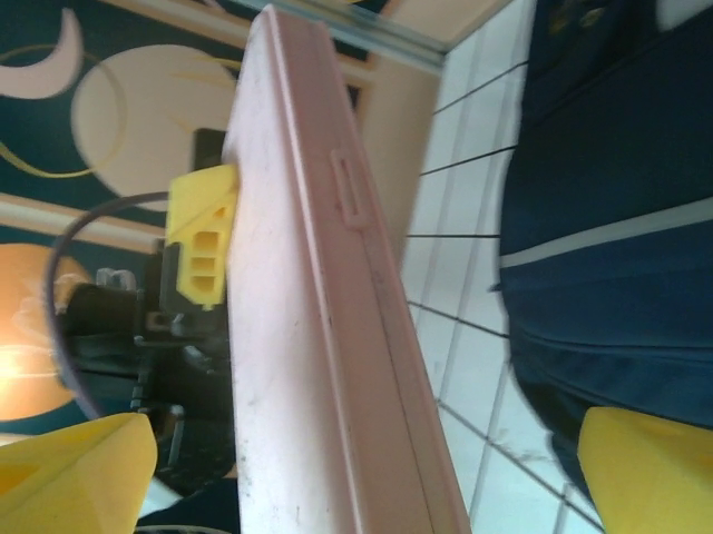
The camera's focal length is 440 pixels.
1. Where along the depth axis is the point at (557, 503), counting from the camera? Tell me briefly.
Close to 0.329m.
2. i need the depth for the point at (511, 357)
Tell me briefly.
0.333m.
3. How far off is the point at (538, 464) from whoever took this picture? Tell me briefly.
It's roughly 0.354m from the lens.
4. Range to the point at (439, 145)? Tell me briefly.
The depth is 0.665m.
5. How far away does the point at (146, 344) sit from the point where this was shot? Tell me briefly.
0.221m from the camera.
